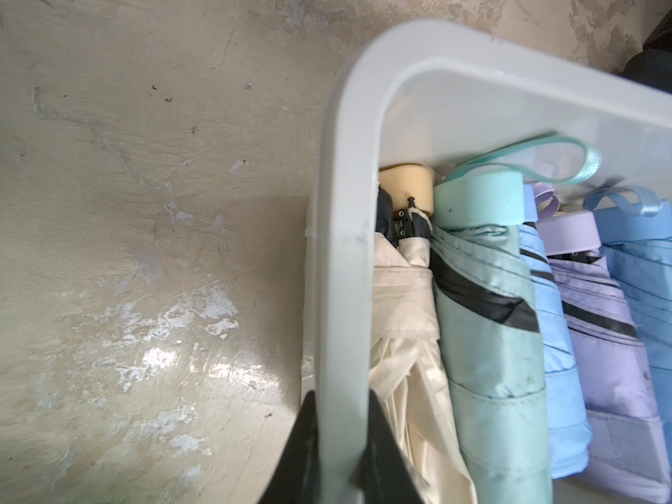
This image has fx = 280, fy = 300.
1. Depth estimate for pixel 129,332, please.
Options: 32.7 cm | 60.2 cm | 17.8 cm
17.8 cm
2. Tell me the distance from the camera to pixel 431,354.
Options: 6.5 cm | 26.1 cm | 13.1 cm | 52.2 cm
13.1 cm
3. I want to know how far pixel 50,356 is from the camera.
Options: 16.7 cm | 10.1 cm
16.7 cm
4. Compute the depth of pixel 119,103 in camera coordinates.
Options: 67.8 cm | 33.9 cm | 16.9 cm | 135.7 cm
16.9 cm
5. How far away does pixel 23,26 sit from the point where this was shot?
Options: 15.4 cm | 46.5 cm | 26.8 cm
15.4 cm
6. Which of pixel 573,222 and pixel 363,114 is at the greater distance from the camera?
Options: pixel 573,222 | pixel 363,114
pixel 573,222
